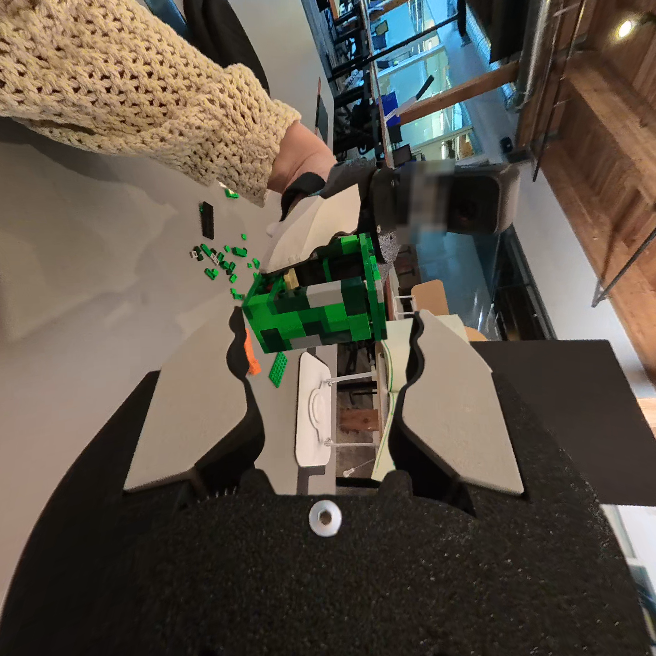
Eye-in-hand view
For this image, determine the depth of the spot at pixel (556, 337). A rough figure will do. -> 348 cm.
From where this photo was taken, how far away is the brick block located at (316, 309)? A rough figure will do. -> 13 cm.
Which is at less depth: the spot at pixel (112, 14) or the green plate located at (278, 369)? -> The spot at pixel (112, 14).
the spot at pixel (52, 25) or the spot at pixel (29, 516) nearer to camera -> The spot at pixel (52, 25).
What is the depth value of the spot at pixel (448, 468)? A rough figure will do. -> 6 cm.
